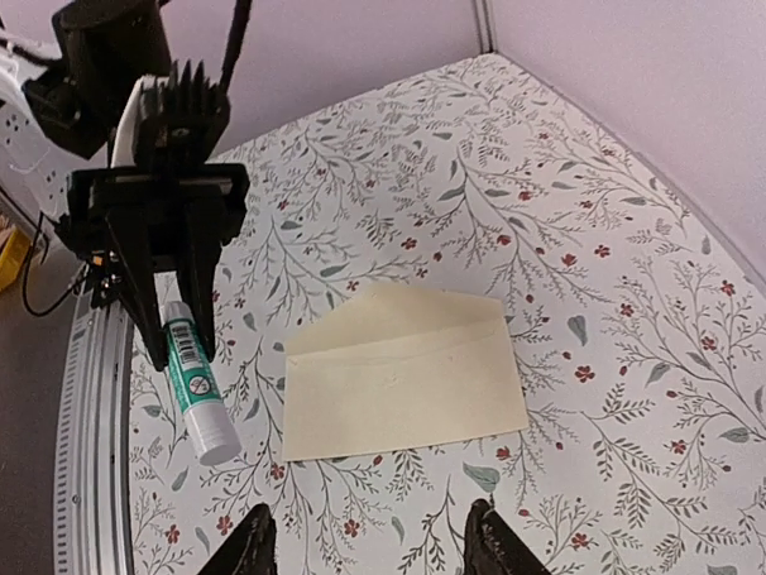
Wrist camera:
Question: Were this image turned on its side clockwise, would the envelope be shown below or above the barcode?
Answer: Below

Question: Suppose the barcode and the envelope swapped spots. In the image, which side of the barcode would the envelope then be on: left or right?
Answer: Left

Question: A laser rangefinder at the camera fires one pulse that strikes both the envelope and the barcode. Does the reflection off the envelope come back later?
Answer: Yes

